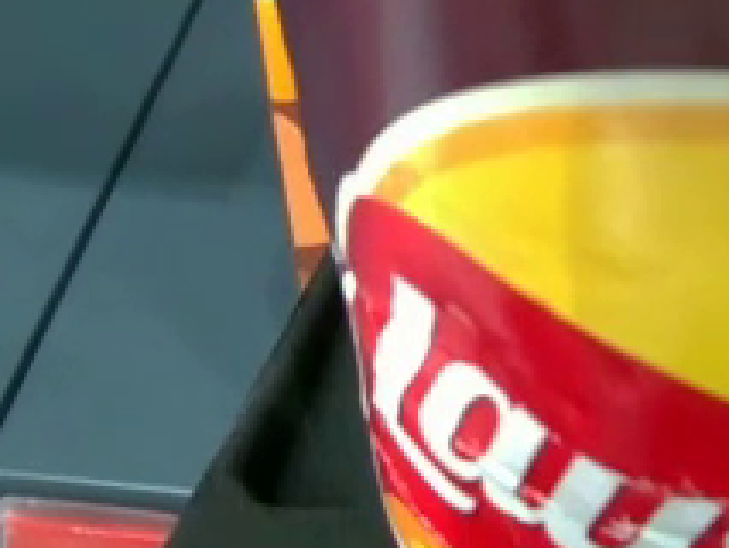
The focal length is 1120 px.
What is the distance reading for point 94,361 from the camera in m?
0.390

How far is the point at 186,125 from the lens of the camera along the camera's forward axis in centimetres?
46.5

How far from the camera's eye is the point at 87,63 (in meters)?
0.492

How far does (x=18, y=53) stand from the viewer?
1.633 ft

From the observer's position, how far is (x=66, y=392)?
38.2 cm

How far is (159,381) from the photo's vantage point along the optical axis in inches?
15.09

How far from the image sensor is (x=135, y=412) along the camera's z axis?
37.6cm

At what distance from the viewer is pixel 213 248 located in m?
0.421

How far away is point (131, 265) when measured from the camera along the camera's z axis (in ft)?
1.366
